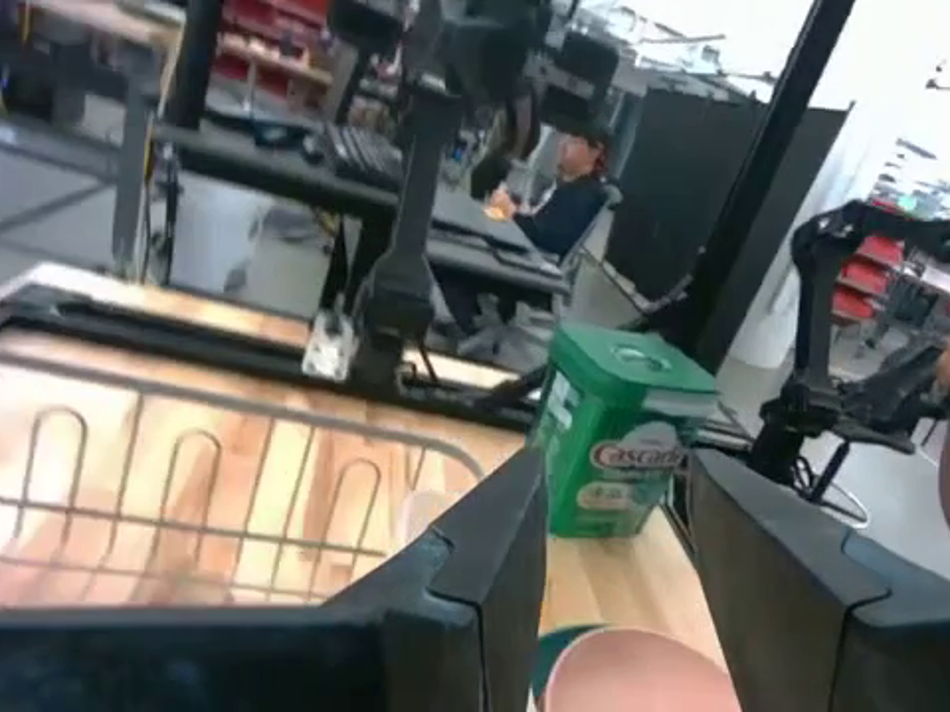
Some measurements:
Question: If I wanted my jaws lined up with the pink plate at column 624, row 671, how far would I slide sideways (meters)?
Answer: right: 0.035

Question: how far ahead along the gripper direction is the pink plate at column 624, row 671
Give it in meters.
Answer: 0.265

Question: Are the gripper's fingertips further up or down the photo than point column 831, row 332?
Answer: down

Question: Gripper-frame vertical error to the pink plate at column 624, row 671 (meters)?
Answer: down: 0.317

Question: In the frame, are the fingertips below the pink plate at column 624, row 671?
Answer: no

